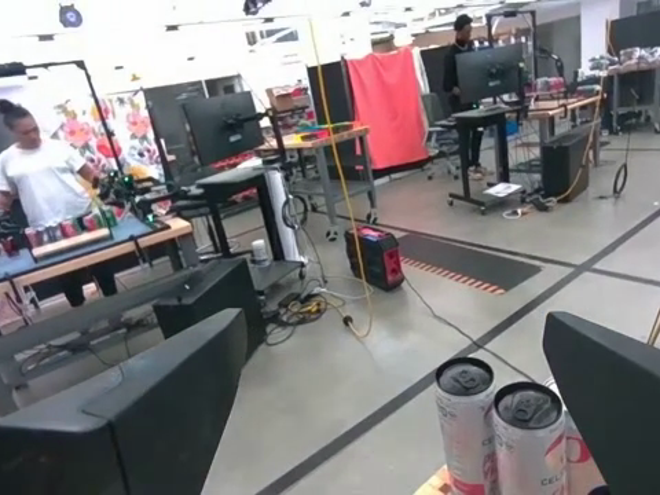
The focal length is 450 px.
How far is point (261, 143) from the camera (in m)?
3.370
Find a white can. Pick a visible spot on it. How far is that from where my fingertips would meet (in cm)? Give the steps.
Where the fingertips would meet: pixel (397, 329), depth ≈ 11.0 cm
White can: pixel (527, 404), depth ≈ 36.4 cm
Ahead = object depth − fingertip depth = 36.4 − 11.0 = 25.4 cm
Right of the fingertips ≈ 13.1 cm
Down from the fingertips ≈ 10.7 cm
Distance = √(ahead² + right² + down²) = √(25.4² + 13.1² + 10.7²) = 30.5 cm
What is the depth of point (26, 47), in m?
4.027
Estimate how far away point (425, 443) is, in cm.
185.4
